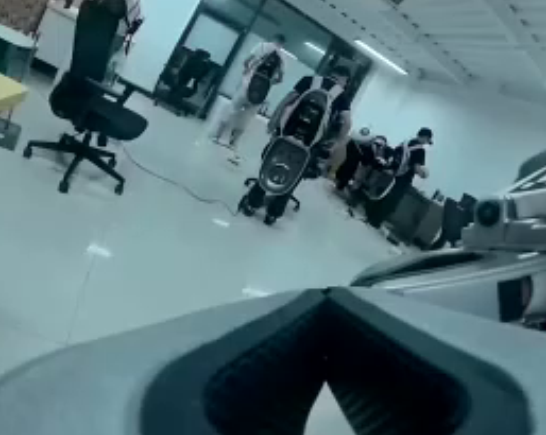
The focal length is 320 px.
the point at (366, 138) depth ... 4332 millimeters.
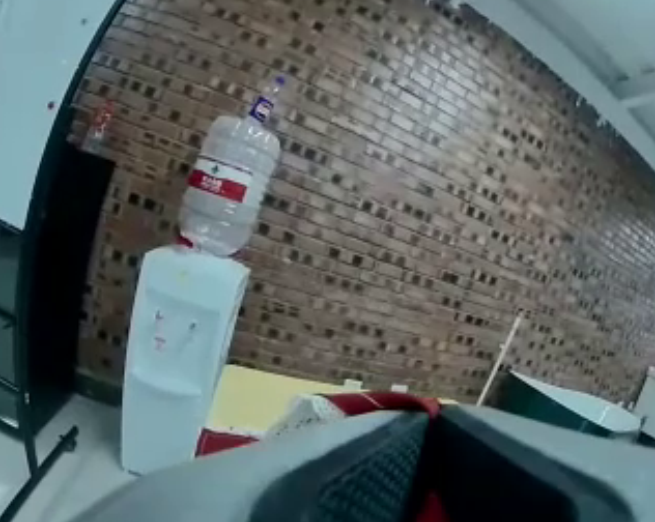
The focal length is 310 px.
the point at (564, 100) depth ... 1412 millimeters.
